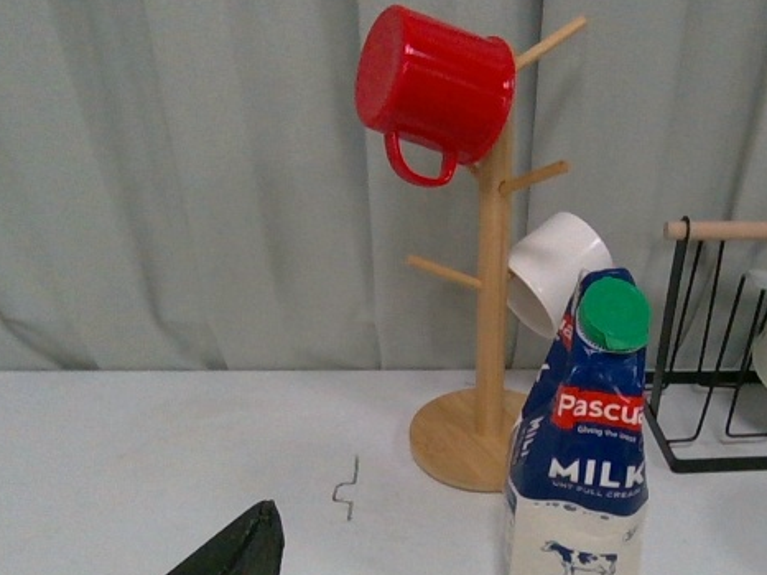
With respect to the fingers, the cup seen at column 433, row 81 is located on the left.
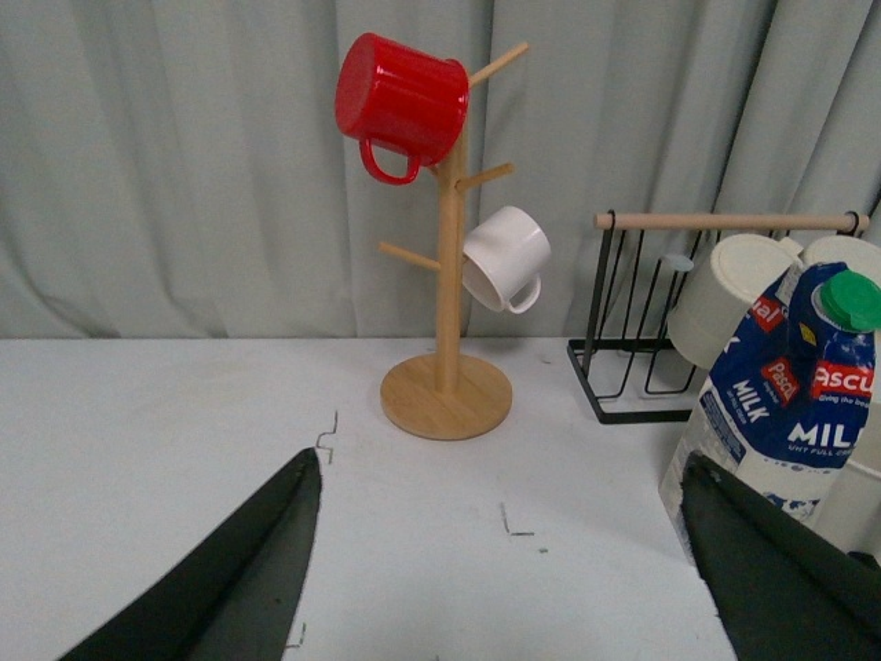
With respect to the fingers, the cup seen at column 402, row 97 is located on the left.
